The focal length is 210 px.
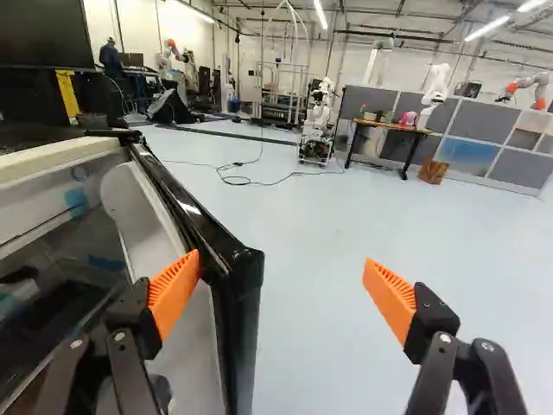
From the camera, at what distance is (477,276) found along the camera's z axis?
143.6cm

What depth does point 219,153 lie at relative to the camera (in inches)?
126.04

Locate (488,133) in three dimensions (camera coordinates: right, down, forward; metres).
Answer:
(3.129, -1.287, 3.102)

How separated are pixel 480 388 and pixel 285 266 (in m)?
1.200

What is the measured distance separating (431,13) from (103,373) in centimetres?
922.6

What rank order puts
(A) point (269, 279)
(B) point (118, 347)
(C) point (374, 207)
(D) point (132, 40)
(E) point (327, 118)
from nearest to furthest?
(B) point (118, 347) < (A) point (269, 279) < (C) point (374, 207) < (E) point (327, 118) < (D) point (132, 40)

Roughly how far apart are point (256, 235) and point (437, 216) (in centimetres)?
197.3

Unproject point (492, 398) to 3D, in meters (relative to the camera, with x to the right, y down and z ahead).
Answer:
(0.082, 0.072, 0.077)

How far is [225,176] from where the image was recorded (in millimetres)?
2411

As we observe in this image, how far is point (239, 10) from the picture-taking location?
703.8 cm

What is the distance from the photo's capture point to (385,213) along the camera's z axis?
6.953ft

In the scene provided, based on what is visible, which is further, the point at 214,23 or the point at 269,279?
the point at 214,23

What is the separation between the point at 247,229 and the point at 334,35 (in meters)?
8.074

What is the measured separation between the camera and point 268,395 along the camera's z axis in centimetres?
69.8

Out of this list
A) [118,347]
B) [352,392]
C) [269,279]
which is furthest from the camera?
[269,279]

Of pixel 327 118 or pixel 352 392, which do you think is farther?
pixel 327 118

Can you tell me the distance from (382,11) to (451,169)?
5.963 m

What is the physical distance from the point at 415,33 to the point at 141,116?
8.120 m

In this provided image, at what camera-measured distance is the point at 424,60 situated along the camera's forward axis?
6232 millimetres

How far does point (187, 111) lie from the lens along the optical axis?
16.056 feet

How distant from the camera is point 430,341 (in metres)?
0.104

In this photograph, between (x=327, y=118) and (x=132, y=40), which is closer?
(x=327, y=118)

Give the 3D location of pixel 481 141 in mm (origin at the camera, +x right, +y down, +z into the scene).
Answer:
(3067, -1184, 3160)
